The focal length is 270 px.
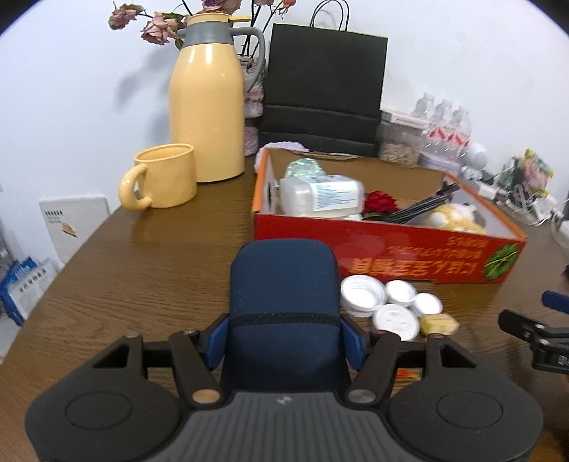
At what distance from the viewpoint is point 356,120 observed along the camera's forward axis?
1.656 ft

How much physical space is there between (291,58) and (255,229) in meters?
0.454

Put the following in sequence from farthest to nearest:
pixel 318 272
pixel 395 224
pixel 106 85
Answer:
pixel 106 85, pixel 395 224, pixel 318 272

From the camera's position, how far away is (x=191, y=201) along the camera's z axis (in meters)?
0.372

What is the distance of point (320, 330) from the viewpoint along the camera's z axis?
0.383 ft

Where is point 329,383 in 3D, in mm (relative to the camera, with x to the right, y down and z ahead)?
(19, 56, 106)

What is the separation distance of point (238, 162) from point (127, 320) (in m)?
0.343

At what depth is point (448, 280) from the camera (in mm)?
249

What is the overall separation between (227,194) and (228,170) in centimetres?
6.7

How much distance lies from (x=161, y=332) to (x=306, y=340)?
0.132 meters

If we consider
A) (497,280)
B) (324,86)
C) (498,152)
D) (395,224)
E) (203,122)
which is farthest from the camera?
(498,152)

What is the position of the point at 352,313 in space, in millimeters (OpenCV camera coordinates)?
(57, 48, 213)

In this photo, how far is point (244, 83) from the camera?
378 millimetres

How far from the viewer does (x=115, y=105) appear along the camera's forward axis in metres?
0.556

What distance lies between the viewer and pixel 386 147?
1.746 ft

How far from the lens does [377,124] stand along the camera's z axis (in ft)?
1.648

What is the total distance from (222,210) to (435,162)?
502 millimetres

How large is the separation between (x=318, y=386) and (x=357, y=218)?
0.222 m

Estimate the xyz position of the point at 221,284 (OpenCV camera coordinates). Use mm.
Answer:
(-59, 26, 237)

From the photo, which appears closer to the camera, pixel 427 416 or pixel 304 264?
pixel 427 416

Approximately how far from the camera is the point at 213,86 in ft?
1.118

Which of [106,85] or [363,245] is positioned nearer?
[363,245]

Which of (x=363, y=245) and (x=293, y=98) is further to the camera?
(x=293, y=98)
